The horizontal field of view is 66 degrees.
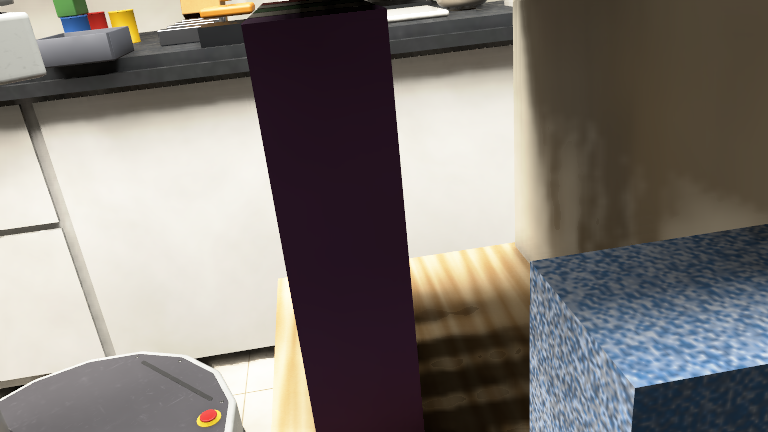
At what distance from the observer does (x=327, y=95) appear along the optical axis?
13.32 inches

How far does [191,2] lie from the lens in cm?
181.0

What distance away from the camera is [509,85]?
152.1 cm

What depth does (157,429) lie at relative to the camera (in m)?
1.144

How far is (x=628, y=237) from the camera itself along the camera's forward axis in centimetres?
45.8

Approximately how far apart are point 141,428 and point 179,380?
142 millimetres

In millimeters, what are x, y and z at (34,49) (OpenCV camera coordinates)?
(-498, -237, 837)

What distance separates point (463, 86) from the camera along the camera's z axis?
1.505 meters

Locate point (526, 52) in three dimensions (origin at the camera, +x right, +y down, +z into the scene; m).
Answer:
(0.148, -0.170, 0.611)

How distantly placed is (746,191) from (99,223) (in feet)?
4.925

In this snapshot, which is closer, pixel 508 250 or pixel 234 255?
pixel 508 250

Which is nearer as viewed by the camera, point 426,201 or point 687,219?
point 687,219

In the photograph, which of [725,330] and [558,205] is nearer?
[725,330]

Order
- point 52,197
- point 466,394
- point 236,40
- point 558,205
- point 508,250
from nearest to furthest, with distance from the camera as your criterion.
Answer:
1. point 466,394
2. point 558,205
3. point 508,250
4. point 236,40
5. point 52,197

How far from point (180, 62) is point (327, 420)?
114.1 cm

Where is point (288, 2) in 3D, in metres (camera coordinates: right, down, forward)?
(-0.083, -0.186, 0.512)

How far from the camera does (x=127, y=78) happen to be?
133.4cm

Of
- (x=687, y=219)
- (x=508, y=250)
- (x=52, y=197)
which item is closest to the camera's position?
(x=687, y=219)

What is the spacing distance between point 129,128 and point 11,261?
0.479m

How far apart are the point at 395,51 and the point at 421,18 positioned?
147 mm

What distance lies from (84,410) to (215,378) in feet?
0.875

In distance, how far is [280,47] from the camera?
325mm

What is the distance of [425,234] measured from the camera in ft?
5.410
